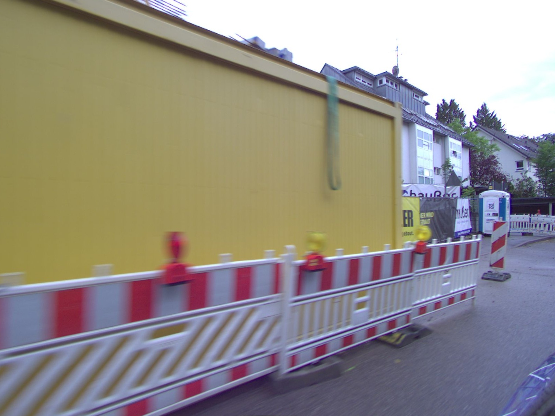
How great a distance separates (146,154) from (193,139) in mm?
399

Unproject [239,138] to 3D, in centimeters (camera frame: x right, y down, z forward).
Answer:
(-33, -58, 296)

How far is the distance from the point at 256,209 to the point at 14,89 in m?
1.87

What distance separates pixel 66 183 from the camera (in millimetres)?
2063

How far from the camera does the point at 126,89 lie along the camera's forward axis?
230 cm

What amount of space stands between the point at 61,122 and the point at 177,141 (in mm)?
771

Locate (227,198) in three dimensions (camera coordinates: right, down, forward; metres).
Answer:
(-0.42, -0.08, 2.88)

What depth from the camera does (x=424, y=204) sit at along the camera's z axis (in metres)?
13.3

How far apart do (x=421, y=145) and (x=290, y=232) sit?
1082 inches

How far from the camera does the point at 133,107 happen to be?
2.35 m

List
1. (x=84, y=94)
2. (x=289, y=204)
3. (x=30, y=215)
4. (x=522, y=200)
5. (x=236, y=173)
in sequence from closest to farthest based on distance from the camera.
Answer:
(x=30, y=215) → (x=84, y=94) → (x=236, y=173) → (x=289, y=204) → (x=522, y=200)

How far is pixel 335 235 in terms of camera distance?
3.80 metres

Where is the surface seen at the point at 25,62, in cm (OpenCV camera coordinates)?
(-144, -80, 191)

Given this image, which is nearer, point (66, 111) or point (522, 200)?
point (66, 111)

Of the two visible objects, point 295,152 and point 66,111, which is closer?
point 66,111

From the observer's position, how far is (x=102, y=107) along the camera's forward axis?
2198 mm

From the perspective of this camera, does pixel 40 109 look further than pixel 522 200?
No

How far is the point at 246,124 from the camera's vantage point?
3.00 metres

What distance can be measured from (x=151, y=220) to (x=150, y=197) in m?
0.16

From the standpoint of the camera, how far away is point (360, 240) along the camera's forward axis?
13.4 feet

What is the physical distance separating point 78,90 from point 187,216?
1.08 metres

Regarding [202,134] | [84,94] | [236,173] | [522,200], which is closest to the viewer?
[84,94]

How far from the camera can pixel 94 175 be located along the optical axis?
86.2 inches
